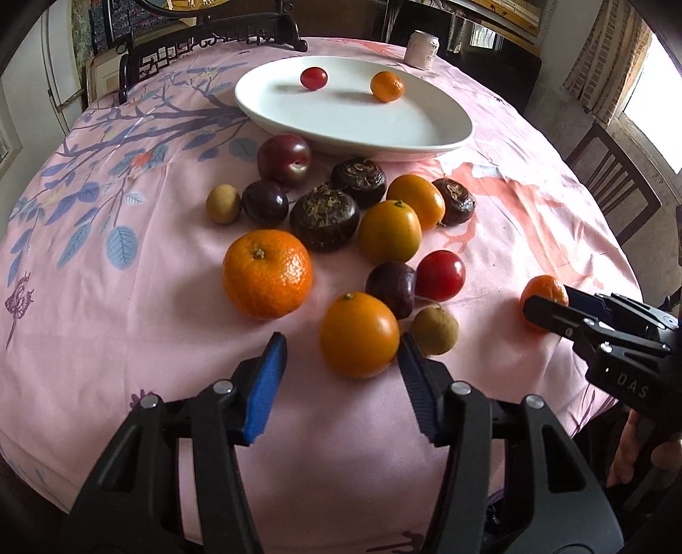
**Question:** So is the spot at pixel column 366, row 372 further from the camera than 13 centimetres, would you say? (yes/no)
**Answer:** no

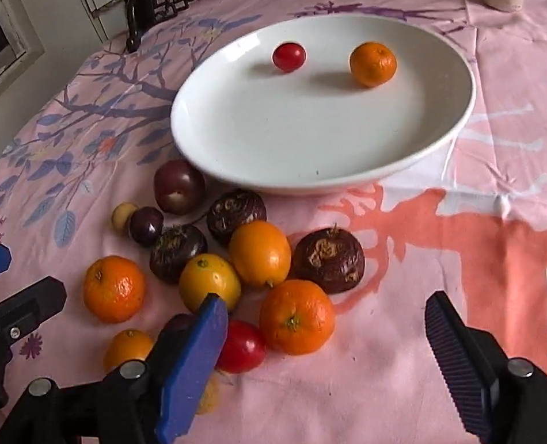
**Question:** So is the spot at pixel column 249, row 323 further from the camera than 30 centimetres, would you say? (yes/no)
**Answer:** no

